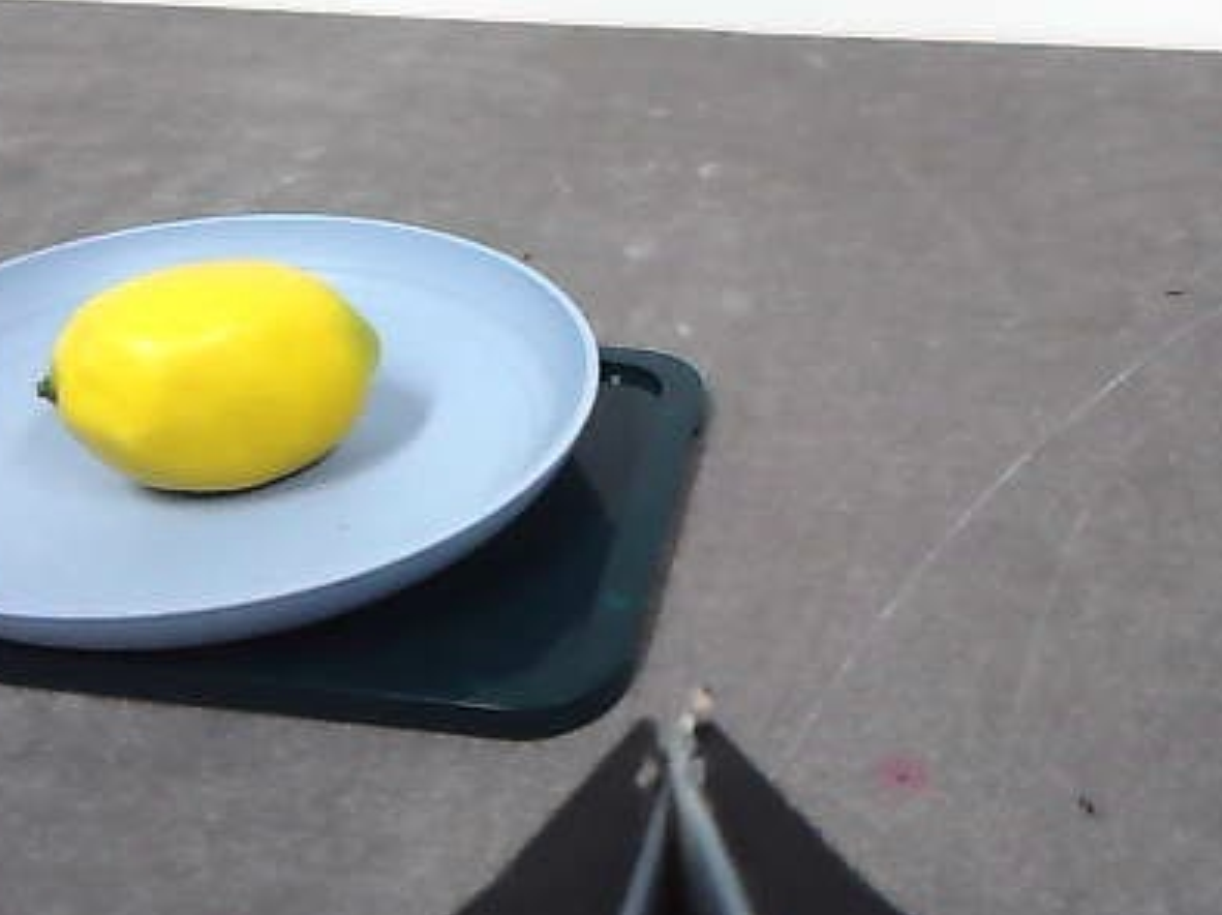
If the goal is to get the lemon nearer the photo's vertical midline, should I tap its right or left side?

Left.

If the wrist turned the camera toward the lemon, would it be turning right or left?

Left.

